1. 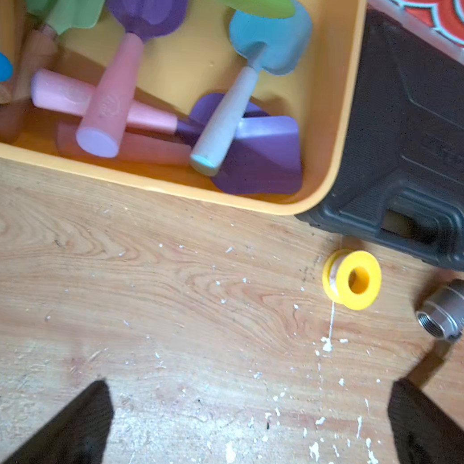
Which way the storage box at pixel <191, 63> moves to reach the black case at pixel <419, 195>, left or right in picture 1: right.
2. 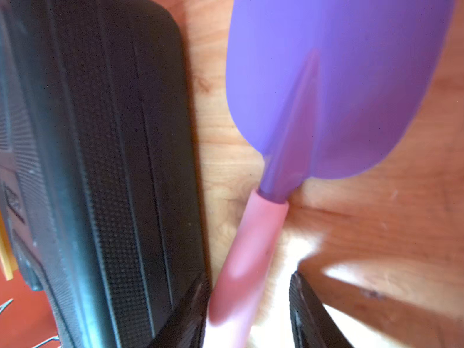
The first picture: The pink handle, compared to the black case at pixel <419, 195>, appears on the left side in the image.
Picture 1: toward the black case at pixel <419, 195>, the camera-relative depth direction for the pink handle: farther
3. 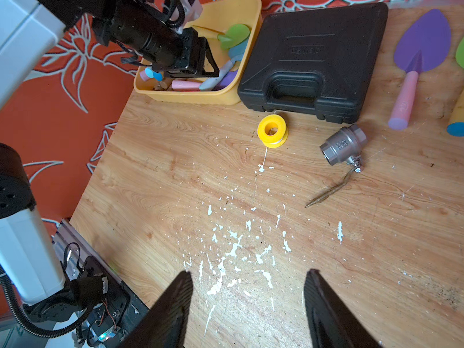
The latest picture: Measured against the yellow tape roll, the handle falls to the right in the image.
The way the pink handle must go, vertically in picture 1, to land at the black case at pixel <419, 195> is down.
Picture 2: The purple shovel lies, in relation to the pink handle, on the right side of it in the image.
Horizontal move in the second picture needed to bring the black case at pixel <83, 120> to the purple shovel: right.
